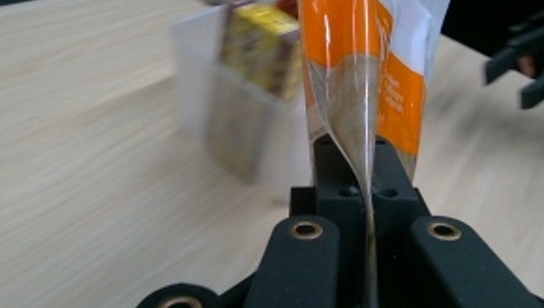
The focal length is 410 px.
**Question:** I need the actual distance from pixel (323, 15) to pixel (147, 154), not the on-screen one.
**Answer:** 25.3 cm

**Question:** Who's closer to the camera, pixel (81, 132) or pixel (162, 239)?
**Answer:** Pixel (162, 239)

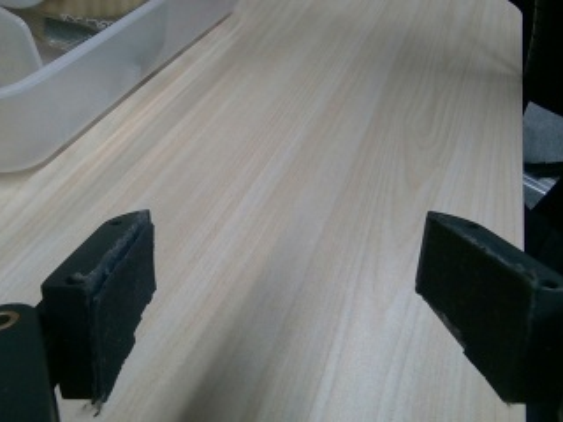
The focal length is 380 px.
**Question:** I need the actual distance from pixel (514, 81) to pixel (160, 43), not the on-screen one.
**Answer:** 29.1 cm

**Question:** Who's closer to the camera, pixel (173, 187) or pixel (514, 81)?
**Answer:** Pixel (173, 187)

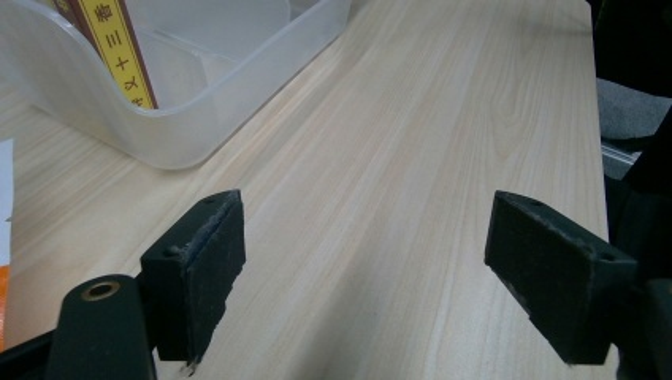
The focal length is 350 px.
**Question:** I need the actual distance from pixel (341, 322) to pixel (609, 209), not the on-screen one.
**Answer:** 29.6 cm

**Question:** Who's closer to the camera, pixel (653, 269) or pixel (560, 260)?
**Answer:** Pixel (560, 260)

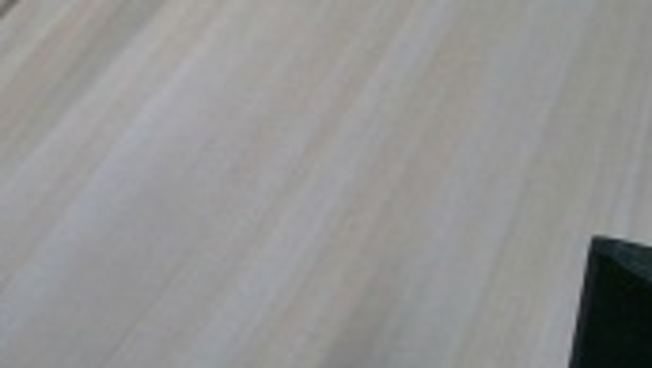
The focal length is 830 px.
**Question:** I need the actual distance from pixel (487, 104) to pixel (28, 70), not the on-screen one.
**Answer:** 10.6 cm

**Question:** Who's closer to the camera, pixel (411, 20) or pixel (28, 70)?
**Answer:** Pixel (28, 70)

